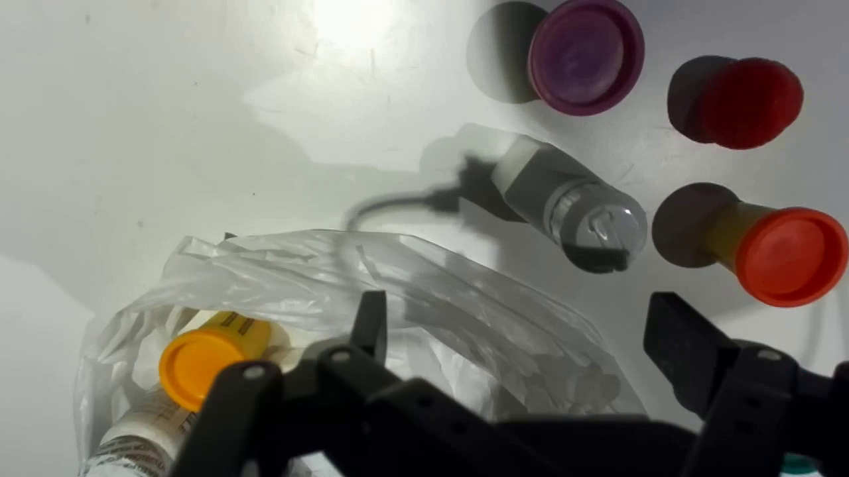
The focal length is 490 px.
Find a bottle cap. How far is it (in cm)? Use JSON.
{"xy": [605, 221], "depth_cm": 17.8}
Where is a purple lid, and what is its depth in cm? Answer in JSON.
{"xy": [587, 57], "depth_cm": 22.0}
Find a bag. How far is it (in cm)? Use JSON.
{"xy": [278, 282], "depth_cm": 25.8}
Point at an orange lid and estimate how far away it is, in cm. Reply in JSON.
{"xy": [792, 258], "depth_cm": 24.6}
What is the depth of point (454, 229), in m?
0.299
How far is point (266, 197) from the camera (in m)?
0.297
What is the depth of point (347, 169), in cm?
29.0
